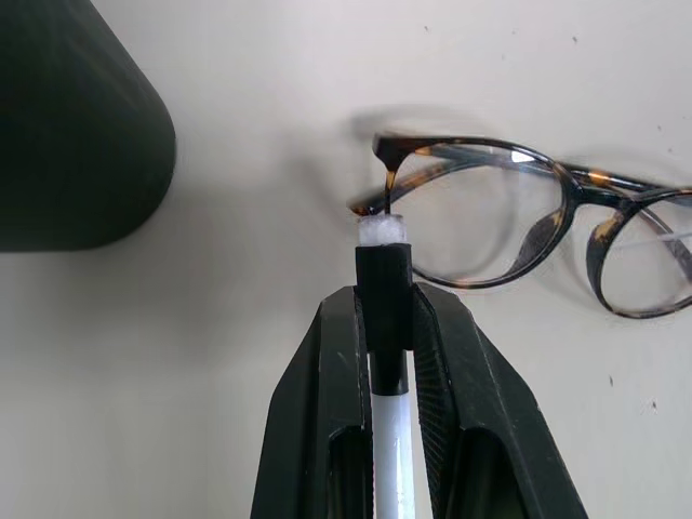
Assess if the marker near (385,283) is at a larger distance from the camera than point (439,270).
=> no
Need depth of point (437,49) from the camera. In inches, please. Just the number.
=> 5.5
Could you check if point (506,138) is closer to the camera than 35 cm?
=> yes
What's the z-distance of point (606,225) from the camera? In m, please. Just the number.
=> 0.143
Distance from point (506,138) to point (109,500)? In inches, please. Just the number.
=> 6.7
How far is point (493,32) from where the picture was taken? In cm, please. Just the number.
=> 14.2
